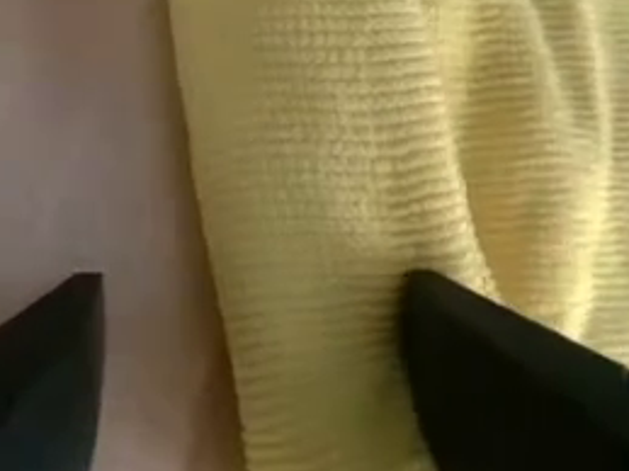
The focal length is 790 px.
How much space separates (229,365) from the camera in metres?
0.113

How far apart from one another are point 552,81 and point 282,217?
6.1cm

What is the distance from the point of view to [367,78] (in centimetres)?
10.9

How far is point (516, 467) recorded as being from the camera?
83mm

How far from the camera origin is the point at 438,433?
0.328 feet

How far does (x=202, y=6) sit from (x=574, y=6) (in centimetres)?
7.3

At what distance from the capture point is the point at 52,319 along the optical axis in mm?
86

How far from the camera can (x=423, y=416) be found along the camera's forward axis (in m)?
0.104

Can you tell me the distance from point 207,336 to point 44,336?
34 mm

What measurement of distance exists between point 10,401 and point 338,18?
6.8 cm

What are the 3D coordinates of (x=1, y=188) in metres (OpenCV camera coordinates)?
(-0.041, -0.006, 0.099)

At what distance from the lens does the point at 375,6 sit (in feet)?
0.361

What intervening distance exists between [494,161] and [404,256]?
33mm

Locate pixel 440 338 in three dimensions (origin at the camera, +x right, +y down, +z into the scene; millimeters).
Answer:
(14, 12, 97)

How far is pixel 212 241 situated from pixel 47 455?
40 mm

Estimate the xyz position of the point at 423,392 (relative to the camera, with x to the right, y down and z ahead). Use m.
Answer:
(0.013, 0.019, 0.103)

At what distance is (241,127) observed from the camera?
0.347 ft

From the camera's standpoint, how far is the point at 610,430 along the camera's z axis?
0.228 ft
